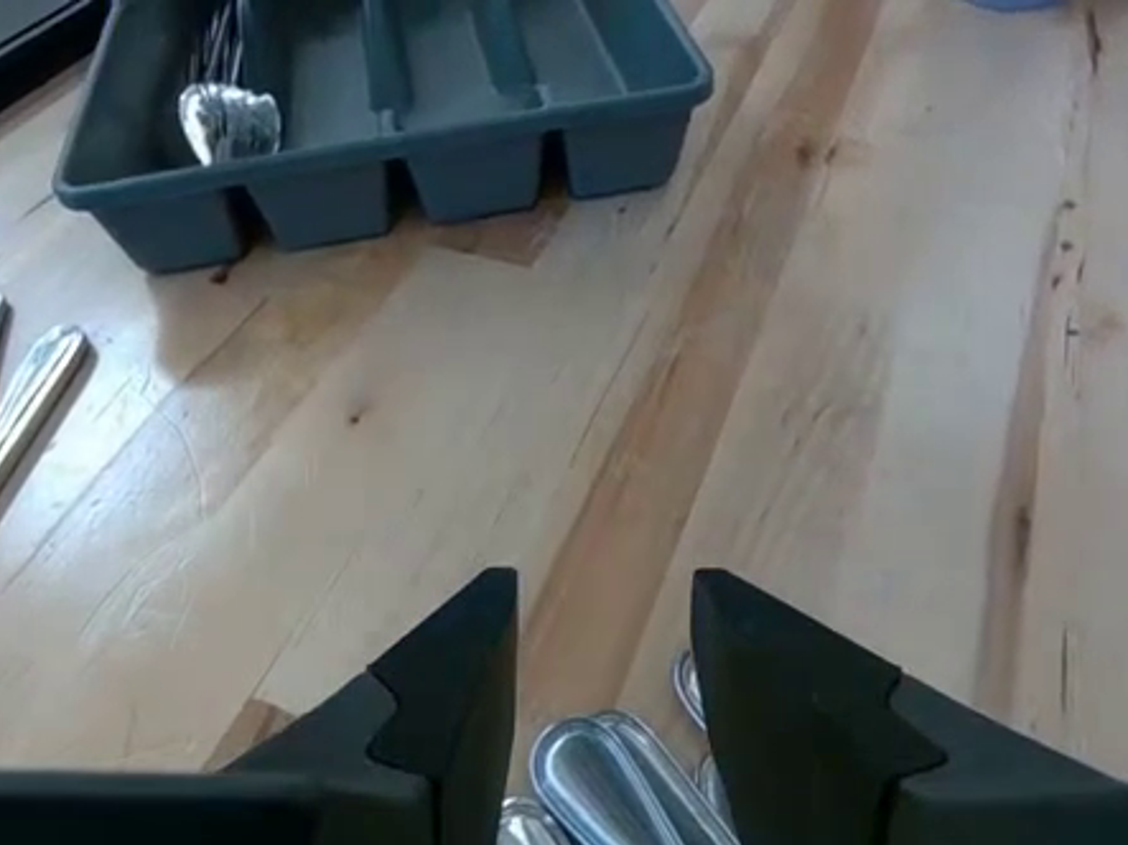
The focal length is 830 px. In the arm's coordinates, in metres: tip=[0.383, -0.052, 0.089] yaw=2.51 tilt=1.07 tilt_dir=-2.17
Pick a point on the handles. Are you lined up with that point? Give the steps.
Handles: pixel (604, 790)
Where the gripper would land, going straight down: (609, 830)
Offset right in the picture: about -0.001 m
Offset up in the picture: about 0.008 m
Picture right, in the arm's axes = (cos(yaw), sin(yaw)) = (cos(2.51), sin(2.51)) = (-0.807, 0.590)
Picture up, in the arm's axes = (-sin(yaw), cos(yaw)) = (-0.590, -0.807)
Move = offset right * picture right + offset up * picture up = -0.001 * (-0.807, 0.590) + 0.008 * (-0.590, -0.807) = (-0.004, -0.007) m
New position = tip + move = (0.383, -0.052) + (-0.004, -0.007) = (0.379, -0.059) m
Length of the move = sqrt((-0.004)^2 + (-0.007)^2) = 0.008 m
Lined up (within 0.02 m)? 0.008 < 0.02, so yes
